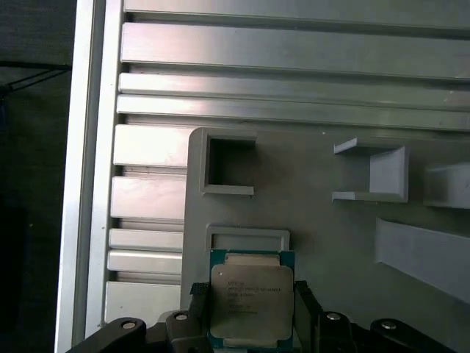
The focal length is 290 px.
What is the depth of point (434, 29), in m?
0.225
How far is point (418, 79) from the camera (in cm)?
22.4
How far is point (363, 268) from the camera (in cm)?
21.3
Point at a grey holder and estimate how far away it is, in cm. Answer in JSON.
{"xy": [446, 182], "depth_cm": 19.6}
